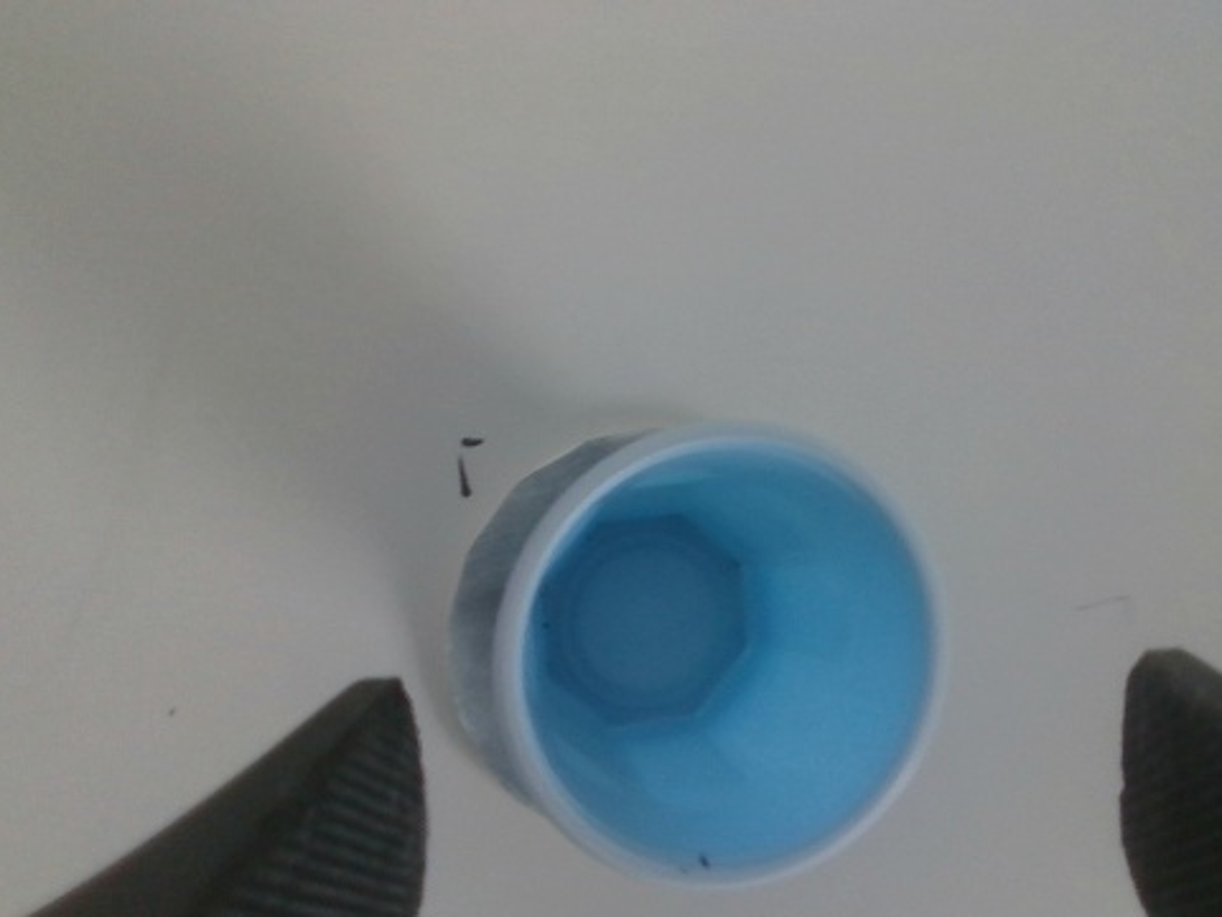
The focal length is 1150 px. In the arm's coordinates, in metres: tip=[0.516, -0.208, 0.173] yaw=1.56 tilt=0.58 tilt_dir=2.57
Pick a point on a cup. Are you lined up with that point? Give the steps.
Cup: pixel (706, 648)
Where the gripper would land: (577, 686)
Gap right in the picture ≈ 0.027 m
Gap up in the picture ≈ 0.006 m
Picture right, in the arm's axes = (cos(yaw), sin(yaw)) = (cos(1.56), sin(1.56)) = (0.011, 1.000)
Picture up, in the arm's axes = (-sin(yaw), cos(yaw)) = (-1.000, 0.011)
Move = gap right × picture right + gap up × picture up = 0.027 × (0.011, 1.000) + 0.006 × (-1.000, 0.011) = (-0.006, 0.027) m
Goal = tip + move = (0.516, -0.208) + (-0.006, 0.027) = (0.510, -0.181) m
Length of the move = √((-0.006)² + 0.027²) = 0.028 m
Lined up (within 0.02 m)? 0.028 ≥ 0.02, so no
